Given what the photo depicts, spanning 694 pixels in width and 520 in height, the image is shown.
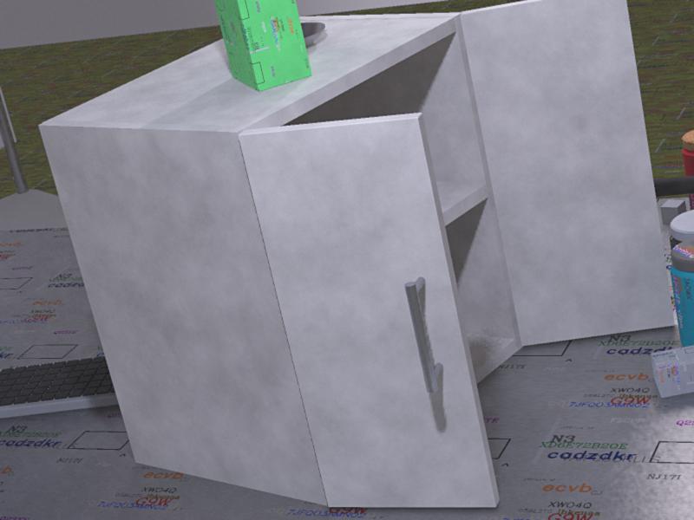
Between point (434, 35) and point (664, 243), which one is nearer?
point (434, 35)

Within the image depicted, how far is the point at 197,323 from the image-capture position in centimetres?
172.3

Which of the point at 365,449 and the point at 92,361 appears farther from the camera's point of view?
the point at 92,361

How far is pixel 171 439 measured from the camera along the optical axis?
183.8 cm

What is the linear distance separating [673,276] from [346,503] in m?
0.46

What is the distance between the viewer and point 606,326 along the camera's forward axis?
1.95m

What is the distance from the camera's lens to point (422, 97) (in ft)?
6.21

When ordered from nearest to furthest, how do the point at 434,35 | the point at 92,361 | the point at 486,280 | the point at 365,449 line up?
the point at 365,449 < the point at 434,35 < the point at 486,280 < the point at 92,361

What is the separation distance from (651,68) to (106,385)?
3701 millimetres

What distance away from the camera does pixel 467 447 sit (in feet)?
5.30

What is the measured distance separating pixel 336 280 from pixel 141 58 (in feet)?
18.88

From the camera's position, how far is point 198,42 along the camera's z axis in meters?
7.27

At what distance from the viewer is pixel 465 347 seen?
1.57 metres

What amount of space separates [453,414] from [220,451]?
310 millimetres

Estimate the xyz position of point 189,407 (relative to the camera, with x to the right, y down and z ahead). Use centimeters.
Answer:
(-17.3, 16.2, 179.2)

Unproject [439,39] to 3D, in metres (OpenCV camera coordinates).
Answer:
(0.102, -0.243, 1.800)

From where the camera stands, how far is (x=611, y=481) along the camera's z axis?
1.64m

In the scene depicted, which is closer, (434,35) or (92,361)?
(434,35)

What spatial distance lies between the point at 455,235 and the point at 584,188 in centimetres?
16.8

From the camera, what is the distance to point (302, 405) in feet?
5.48

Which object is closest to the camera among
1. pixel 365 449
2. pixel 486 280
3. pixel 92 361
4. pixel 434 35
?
pixel 365 449

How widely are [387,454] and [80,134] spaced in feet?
1.52

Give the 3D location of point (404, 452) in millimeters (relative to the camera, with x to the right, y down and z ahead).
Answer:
(58, 194, 1644)
